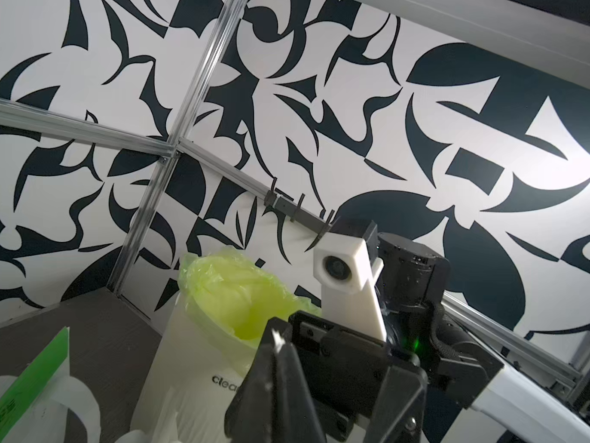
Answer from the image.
What distance separates the yellow-green liner near column 238, row 300 from the camera?
A) 143.7cm
B) 66.0cm
C) 312.8cm

B) 66.0cm

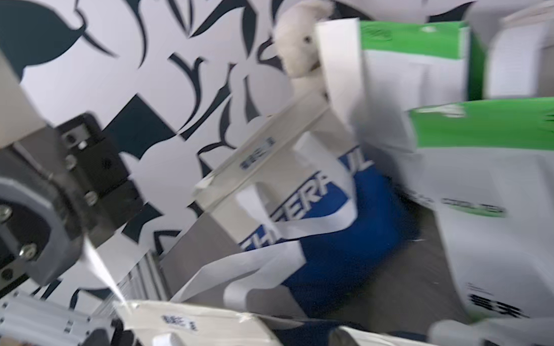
What distance separates the spot at column 218, row 12 from the camera?
A) 73.6cm
B) 148.2cm

A) 73.6cm

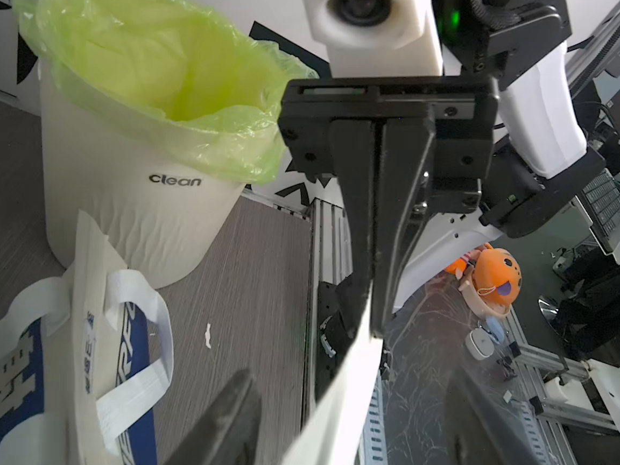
What distance separates the spot at column 426, row 418 from the camera?
A) 89.0cm
B) 62.8cm

B) 62.8cm

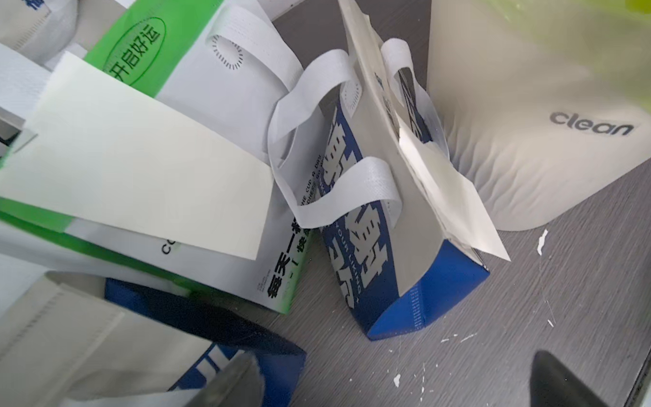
What distance separates the spot at column 535, row 149 from the camera?
A) 10.0cm
B) 4.6cm
C) 21.6cm

C) 21.6cm

